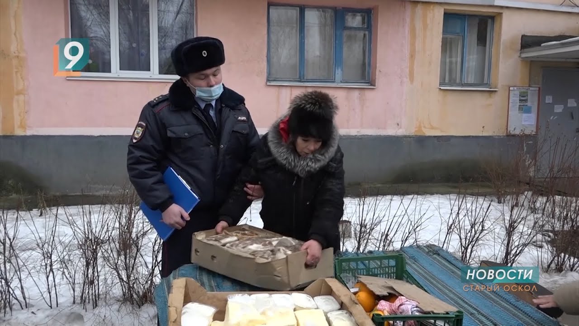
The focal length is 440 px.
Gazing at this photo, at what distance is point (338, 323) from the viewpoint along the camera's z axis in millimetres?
1448

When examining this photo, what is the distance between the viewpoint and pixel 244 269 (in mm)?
1854

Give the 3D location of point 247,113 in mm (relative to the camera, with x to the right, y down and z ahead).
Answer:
(-232, -271, 2434)

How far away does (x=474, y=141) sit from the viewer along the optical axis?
29.2 ft

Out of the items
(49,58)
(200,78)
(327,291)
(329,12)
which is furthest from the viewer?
(329,12)

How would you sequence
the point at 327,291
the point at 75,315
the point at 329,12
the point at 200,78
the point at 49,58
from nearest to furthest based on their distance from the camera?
the point at 327,291 → the point at 200,78 → the point at 75,315 → the point at 49,58 → the point at 329,12

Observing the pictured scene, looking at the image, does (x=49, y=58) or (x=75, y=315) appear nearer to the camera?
(x=75, y=315)

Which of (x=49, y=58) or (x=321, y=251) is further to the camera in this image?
(x=49, y=58)

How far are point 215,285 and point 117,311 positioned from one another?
67.6 inches

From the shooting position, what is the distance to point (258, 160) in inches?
87.7

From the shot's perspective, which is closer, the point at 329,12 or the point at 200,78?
the point at 200,78

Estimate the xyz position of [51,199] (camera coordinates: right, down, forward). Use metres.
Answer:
(-3.01, 0.47, 5.62)

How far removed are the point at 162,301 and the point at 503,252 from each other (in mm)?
3388

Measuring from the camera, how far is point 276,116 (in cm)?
785

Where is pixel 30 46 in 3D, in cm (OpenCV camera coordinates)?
(-397, -178, 682)

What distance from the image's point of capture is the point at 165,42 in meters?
7.53

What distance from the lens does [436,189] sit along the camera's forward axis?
8.17 metres

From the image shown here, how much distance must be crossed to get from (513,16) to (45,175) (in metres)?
9.05

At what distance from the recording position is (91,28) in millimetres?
7211

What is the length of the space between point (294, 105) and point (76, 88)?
239 inches

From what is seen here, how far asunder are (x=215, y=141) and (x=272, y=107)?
5720mm

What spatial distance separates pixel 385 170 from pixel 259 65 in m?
3.07

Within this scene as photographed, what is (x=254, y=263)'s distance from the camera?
5.93 feet
